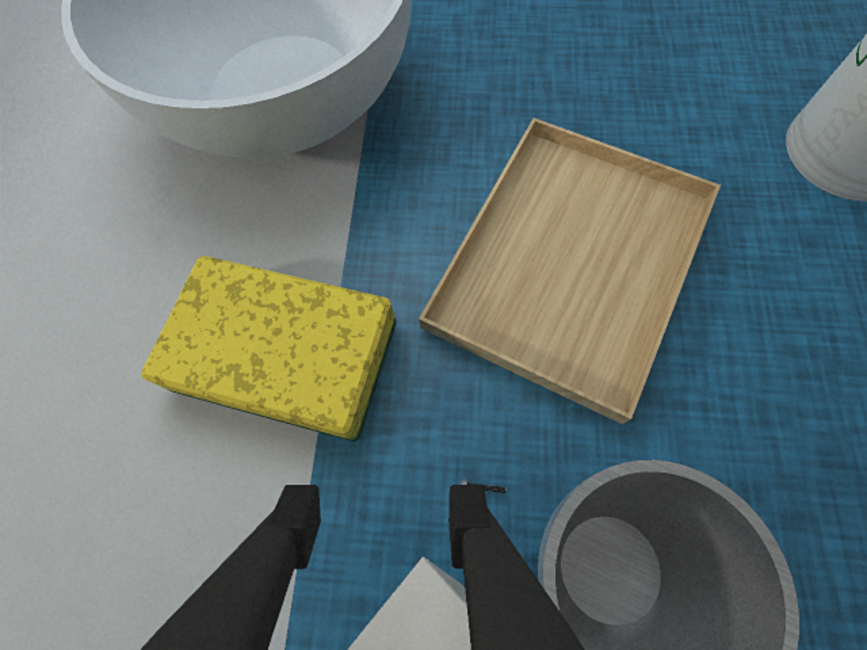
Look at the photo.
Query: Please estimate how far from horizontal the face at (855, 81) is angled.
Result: about 90 deg
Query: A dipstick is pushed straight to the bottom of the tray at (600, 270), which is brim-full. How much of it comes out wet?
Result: about 1.0 cm
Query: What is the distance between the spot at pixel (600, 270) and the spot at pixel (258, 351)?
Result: about 16.5 cm
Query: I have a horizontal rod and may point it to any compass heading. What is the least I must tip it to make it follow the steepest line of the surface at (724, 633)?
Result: about 78 deg
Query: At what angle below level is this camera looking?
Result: about 68 deg
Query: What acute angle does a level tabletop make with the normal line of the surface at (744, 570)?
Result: about 7 deg
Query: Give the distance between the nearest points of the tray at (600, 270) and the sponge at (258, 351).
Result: about 1.2 cm
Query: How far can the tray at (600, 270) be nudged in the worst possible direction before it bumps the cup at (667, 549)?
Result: about 3.0 cm
